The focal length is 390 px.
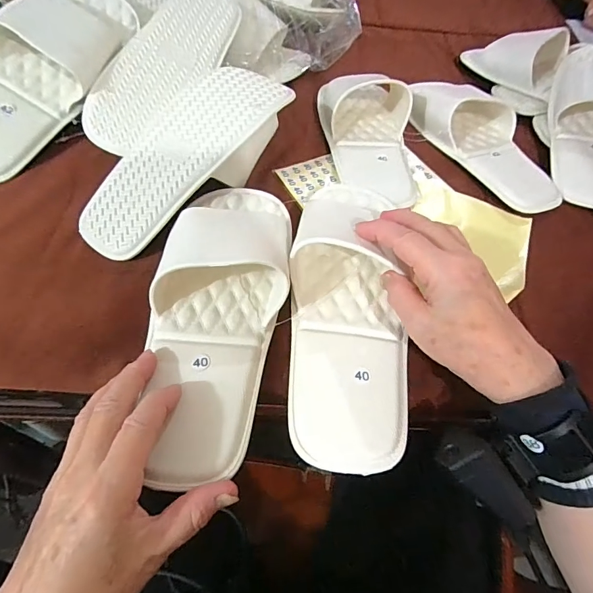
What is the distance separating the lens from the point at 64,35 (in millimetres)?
368

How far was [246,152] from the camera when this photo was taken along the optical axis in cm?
36.0

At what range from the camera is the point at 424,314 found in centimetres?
25.6

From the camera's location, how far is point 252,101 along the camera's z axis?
36.4cm

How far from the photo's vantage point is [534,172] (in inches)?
17.08

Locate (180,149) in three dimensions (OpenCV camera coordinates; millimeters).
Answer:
(-104, -132, 354)

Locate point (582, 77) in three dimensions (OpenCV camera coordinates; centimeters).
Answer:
(34.6, -26.4, 47.8)

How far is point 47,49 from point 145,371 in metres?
0.320

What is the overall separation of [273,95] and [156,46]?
0.514 feet

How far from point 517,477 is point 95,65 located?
498mm

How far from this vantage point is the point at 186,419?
0.840ft

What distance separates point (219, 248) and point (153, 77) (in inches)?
9.58

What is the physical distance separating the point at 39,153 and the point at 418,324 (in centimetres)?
40.1

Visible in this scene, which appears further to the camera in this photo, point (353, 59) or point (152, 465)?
point (353, 59)

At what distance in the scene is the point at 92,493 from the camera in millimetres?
195

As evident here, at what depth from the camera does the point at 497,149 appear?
1.484 ft

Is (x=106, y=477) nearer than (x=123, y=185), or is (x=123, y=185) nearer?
(x=106, y=477)

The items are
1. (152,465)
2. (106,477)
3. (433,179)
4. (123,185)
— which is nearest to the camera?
(106,477)

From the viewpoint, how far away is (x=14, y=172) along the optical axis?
385 mm

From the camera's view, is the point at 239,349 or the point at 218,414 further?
the point at 239,349

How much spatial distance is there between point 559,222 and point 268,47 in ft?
1.280

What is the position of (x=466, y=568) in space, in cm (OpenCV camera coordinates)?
(19.8, 31.7, 45.7)

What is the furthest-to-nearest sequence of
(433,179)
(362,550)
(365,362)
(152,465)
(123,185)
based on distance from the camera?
(362,550)
(433,179)
(123,185)
(365,362)
(152,465)
